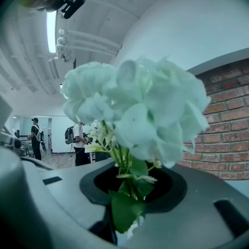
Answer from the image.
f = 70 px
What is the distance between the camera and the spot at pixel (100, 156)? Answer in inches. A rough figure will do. 43 in
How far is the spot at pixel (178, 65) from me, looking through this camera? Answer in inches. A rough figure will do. 12 in
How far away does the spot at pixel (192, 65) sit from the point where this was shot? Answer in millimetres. 226 mm
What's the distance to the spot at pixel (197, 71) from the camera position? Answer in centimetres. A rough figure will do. 24 cm
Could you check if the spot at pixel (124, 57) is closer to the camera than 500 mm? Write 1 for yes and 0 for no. 0
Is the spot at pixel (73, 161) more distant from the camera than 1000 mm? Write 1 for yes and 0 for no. 1
